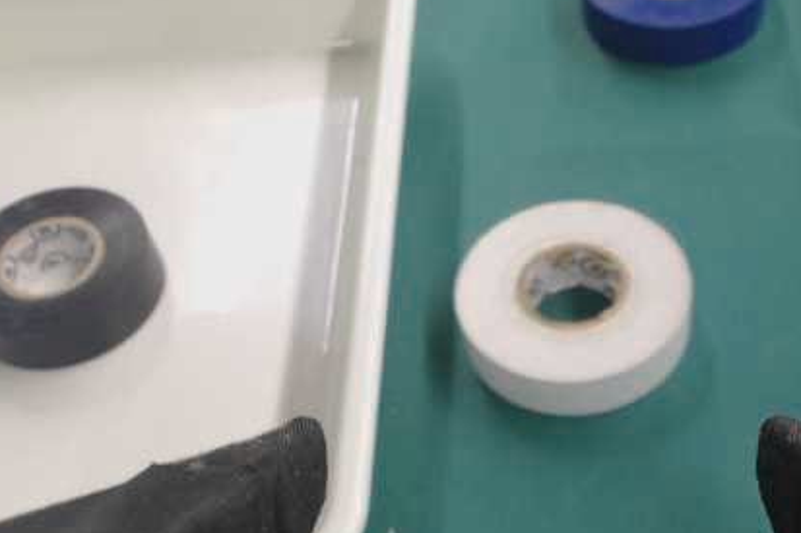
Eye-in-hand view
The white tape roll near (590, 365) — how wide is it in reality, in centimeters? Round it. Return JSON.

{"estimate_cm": 7}

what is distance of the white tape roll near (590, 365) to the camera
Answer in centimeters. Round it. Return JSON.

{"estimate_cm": 38}

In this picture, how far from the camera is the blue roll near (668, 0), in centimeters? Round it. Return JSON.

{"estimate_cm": 48}

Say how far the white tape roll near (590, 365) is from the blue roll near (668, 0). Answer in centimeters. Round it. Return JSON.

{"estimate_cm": 18}

